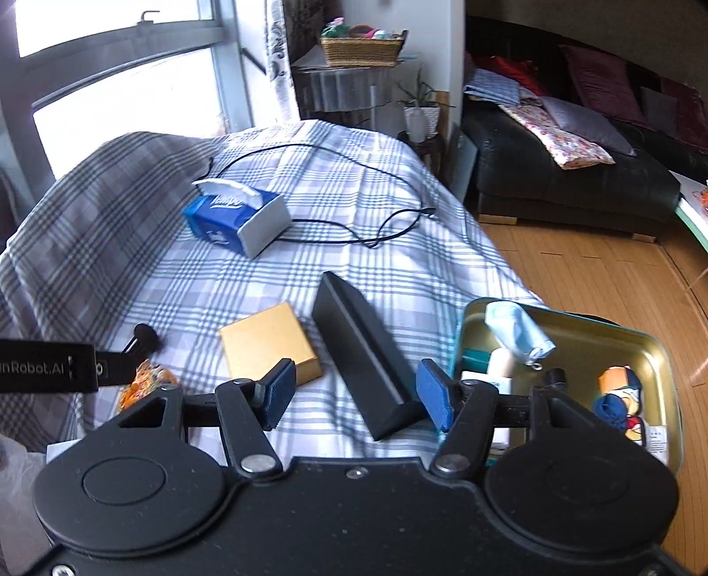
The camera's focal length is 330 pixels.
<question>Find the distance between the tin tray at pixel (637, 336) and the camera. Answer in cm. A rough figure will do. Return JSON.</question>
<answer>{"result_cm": 31}</answer>
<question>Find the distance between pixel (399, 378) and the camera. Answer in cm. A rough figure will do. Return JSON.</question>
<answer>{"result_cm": 26}</answer>
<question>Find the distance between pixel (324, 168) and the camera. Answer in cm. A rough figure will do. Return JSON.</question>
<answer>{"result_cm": 67}</answer>
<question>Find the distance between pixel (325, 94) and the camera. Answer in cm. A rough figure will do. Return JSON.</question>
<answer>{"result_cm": 91}</answer>
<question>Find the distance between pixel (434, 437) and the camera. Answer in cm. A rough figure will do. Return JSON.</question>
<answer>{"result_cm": 28}</answer>
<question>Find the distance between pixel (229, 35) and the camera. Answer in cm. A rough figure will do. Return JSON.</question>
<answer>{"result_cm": 104}</answer>
